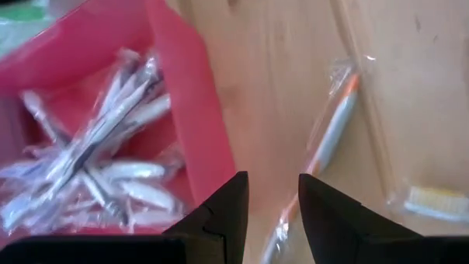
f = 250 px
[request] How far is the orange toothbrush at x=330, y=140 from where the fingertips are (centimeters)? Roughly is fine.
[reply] approximately 8 cm
